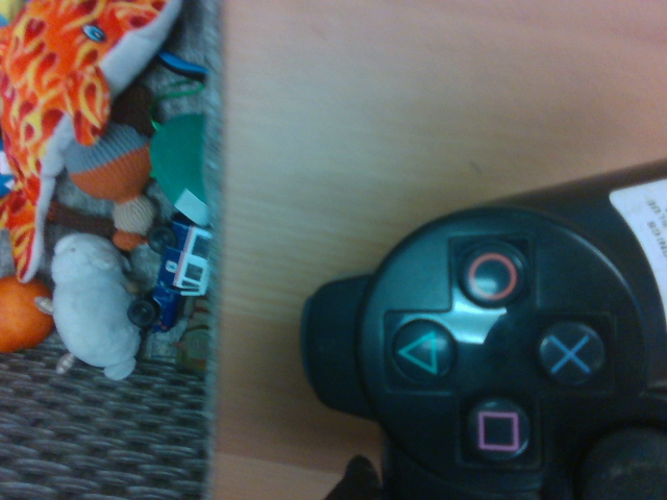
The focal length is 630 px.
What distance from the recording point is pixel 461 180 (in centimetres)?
18.3

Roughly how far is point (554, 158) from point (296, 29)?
0.267ft

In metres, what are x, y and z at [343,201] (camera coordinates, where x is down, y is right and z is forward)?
(-0.012, 0.002, 0.185)

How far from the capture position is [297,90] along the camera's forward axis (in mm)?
179

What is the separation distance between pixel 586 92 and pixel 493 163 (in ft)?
0.102

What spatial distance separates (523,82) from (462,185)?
0.107ft

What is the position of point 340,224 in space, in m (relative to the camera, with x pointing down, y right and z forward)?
(-0.006, 0.002, 0.187)

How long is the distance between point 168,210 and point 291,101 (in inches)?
19.36

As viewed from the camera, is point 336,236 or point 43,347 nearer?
point 336,236

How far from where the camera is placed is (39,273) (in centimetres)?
64.4

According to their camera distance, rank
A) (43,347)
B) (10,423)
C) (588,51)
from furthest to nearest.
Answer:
(43,347) → (10,423) → (588,51)

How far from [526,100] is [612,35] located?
0.027m

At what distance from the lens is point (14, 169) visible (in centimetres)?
60.7

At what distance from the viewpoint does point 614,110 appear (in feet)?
0.581

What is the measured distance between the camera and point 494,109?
0.586ft

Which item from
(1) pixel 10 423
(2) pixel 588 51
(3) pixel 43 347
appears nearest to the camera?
(2) pixel 588 51

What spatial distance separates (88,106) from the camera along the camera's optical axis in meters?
0.538

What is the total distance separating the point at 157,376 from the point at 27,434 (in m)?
0.149

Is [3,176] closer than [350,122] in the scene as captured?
No

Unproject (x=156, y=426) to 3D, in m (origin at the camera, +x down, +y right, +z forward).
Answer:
(0.161, -0.156, 0.558)

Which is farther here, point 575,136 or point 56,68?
point 56,68

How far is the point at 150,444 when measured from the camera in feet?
1.744

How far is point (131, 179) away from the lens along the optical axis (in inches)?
23.89
